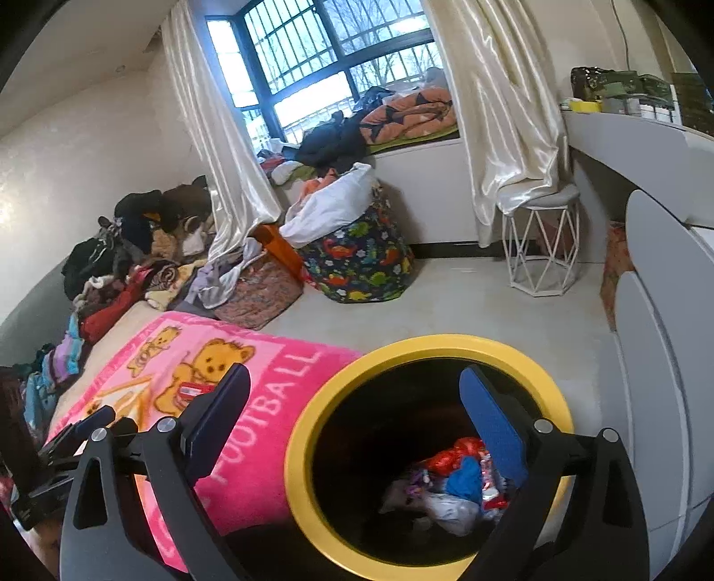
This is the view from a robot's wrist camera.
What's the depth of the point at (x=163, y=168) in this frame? Somewhere near 199.6 cm.
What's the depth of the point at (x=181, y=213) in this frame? Somewhere near 154.2 cm.
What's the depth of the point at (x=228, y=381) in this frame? Somewhere near 9.2 cm.
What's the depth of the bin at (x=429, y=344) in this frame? Somewhere near 31.5 cm.
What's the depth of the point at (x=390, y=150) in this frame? Somewhere near 125.7 cm.
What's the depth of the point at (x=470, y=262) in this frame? Somewhere near 136.9 cm.
